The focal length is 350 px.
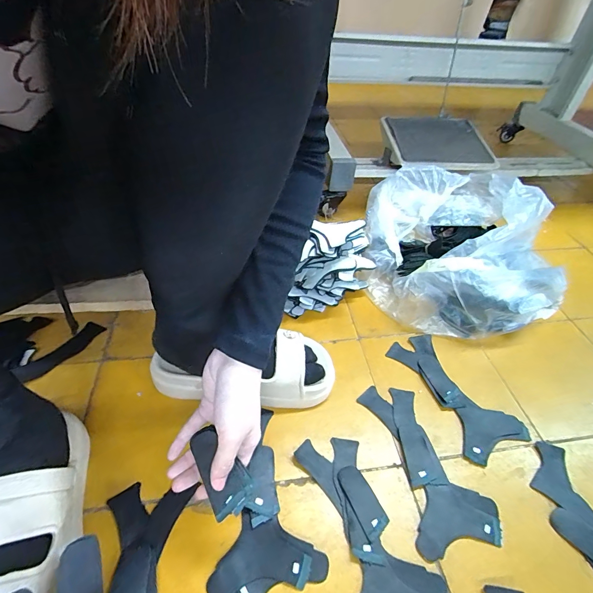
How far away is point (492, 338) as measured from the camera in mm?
569

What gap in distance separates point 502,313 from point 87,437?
0.597 meters

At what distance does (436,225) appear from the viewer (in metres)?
0.747

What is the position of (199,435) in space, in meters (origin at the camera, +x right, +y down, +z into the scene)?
(-0.096, 0.137, 0.343)

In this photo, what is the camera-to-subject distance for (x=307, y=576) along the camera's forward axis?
34.6 centimetres

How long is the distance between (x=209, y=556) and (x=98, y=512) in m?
0.134

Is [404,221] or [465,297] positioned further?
[404,221]

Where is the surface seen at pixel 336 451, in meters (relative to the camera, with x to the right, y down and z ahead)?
(0.050, 0.195, 0.439)

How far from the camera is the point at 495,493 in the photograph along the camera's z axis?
407mm

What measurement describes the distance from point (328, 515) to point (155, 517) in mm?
188

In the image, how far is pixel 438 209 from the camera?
727mm

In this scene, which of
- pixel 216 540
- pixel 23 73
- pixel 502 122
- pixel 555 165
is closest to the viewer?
pixel 23 73

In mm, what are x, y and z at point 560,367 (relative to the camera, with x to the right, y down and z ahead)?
(409, 110, 538)

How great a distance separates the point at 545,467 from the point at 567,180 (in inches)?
32.81

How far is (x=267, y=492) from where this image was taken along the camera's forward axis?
0.397 metres

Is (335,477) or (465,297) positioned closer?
(335,477)

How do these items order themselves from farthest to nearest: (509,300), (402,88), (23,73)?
(402,88) > (509,300) > (23,73)

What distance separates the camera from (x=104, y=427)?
44.4cm

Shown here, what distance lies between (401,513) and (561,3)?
193.0 centimetres

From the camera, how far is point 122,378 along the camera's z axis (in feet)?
1.632

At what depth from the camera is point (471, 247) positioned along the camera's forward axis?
1.746 ft

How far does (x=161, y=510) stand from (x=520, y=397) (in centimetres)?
49.0

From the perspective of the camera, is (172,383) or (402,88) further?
(402,88)
